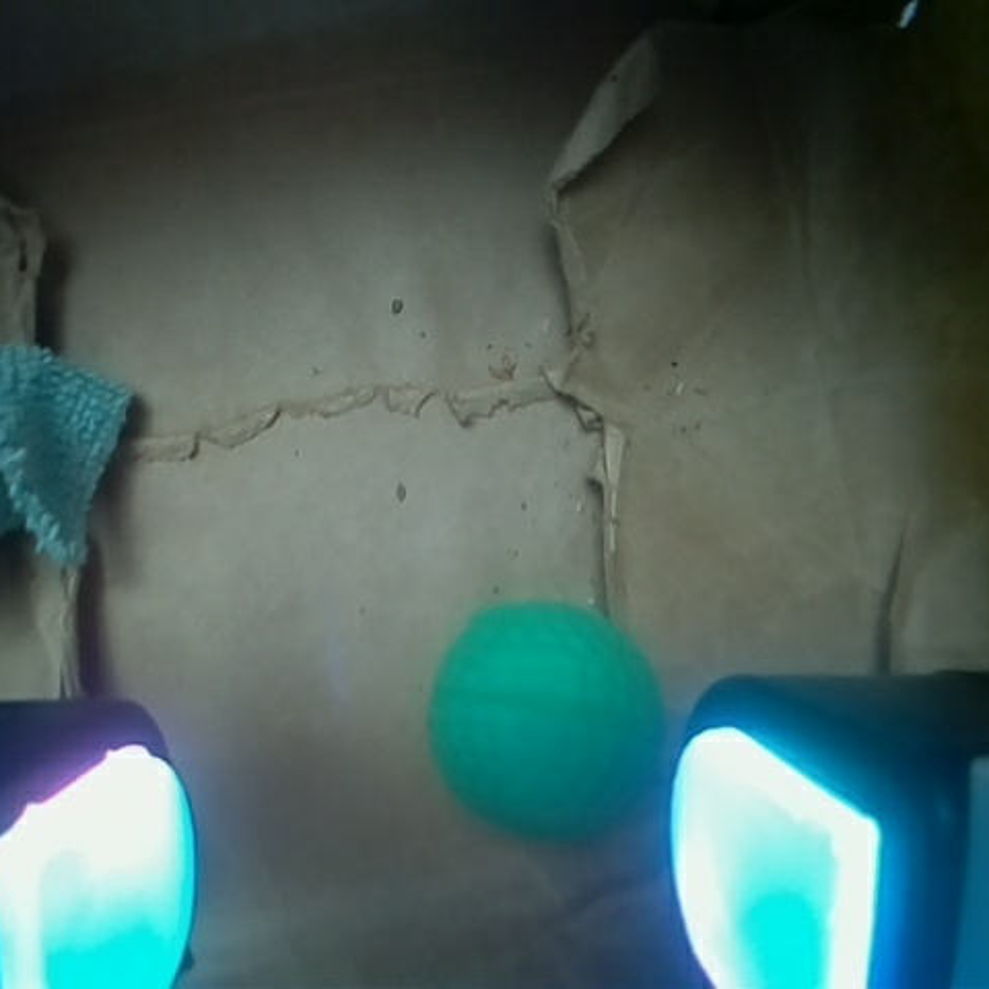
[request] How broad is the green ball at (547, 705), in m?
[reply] It's about 0.038 meters across.
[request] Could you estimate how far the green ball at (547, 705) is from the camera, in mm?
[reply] 102 millimeters from the camera.
